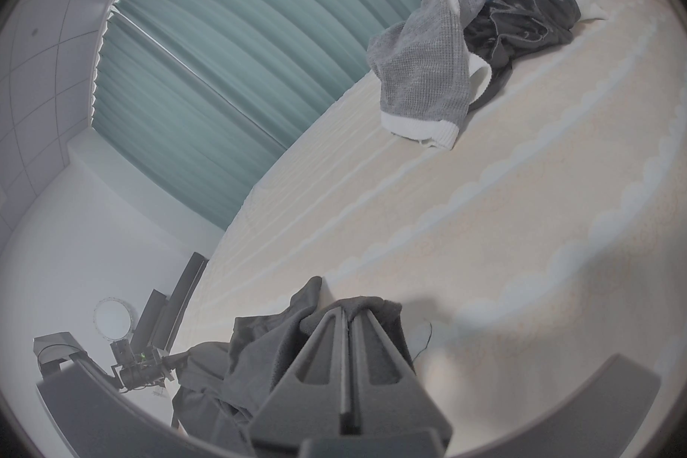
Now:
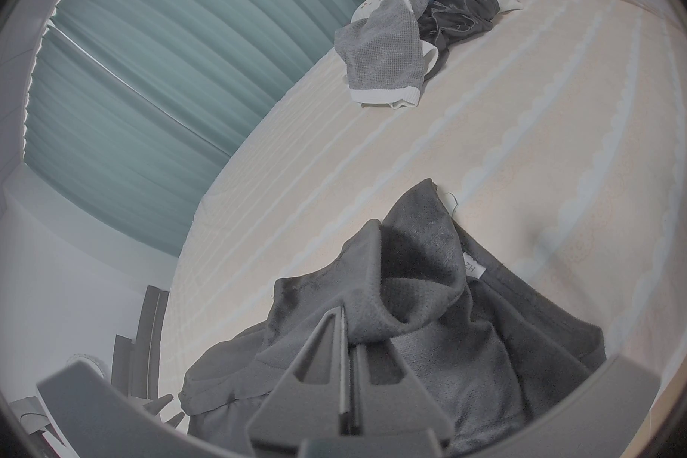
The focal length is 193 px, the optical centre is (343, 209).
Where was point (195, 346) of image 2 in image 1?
[204, 328]
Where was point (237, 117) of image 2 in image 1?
[297, 112]
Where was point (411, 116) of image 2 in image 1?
[437, 167]
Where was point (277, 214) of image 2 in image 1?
[285, 239]
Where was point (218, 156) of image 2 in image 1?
[275, 147]
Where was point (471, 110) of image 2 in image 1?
[522, 182]
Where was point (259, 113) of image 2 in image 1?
[318, 111]
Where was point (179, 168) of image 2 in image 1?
[238, 154]
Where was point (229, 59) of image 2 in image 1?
[291, 55]
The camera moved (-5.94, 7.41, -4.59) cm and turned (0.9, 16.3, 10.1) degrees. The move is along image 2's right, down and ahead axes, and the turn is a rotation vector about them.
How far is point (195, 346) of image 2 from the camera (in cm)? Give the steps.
In image 1: (204, 328)
Lens distortion: too large to triangulate
Depth by eye ≈ 33.8 cm
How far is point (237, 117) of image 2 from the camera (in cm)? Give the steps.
In image 1: (297, 112)
Lens distortion: too large to triangulate
Depth by eye ≈ 127.9 cm
